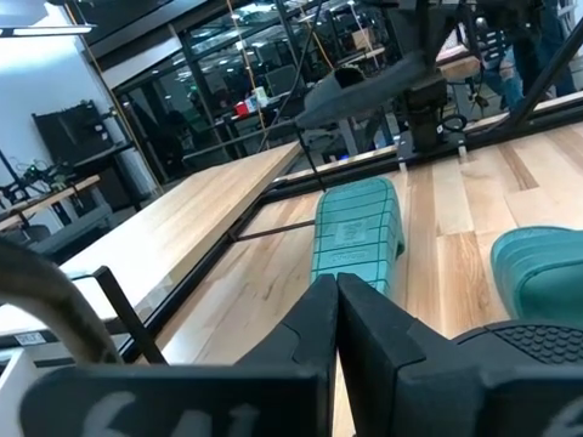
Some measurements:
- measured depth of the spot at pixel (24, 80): 3.77 m
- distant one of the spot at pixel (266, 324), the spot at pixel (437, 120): the spot at pixel (437, 120)
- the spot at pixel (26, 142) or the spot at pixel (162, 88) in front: the spot at pixel (26, 142)
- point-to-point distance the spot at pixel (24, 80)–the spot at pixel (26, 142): 0.61 m
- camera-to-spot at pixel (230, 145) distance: 4.20 m
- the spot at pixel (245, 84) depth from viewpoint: 4.21 m
